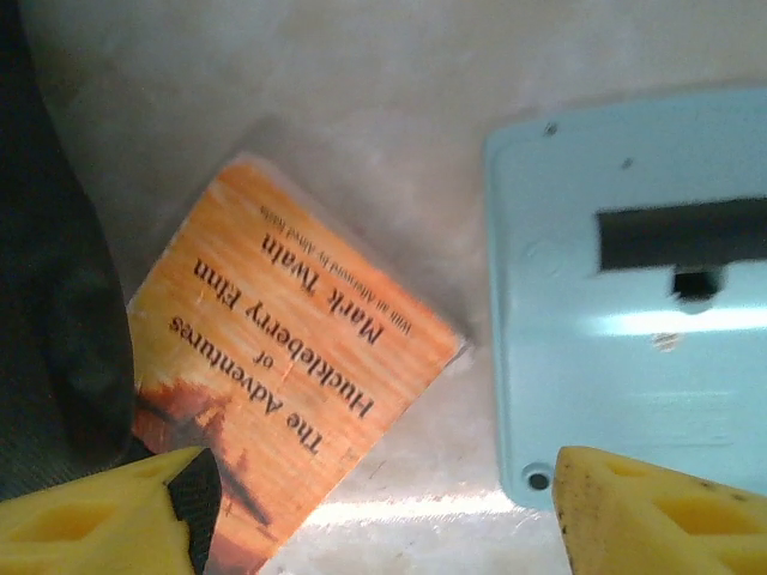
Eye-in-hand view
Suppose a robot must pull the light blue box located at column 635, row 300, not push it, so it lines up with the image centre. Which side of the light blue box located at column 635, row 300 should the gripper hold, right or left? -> left
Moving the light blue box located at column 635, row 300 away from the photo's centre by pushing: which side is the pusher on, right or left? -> left
